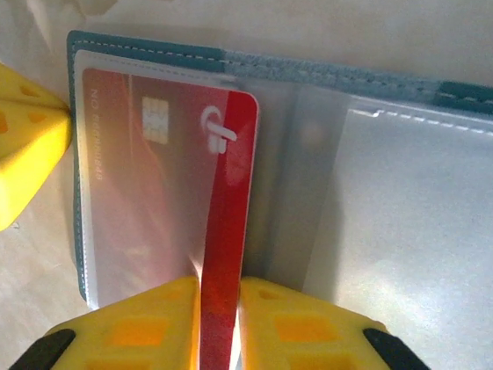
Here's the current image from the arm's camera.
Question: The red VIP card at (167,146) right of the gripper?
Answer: no

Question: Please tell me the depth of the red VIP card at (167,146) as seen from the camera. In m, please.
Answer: 0.090

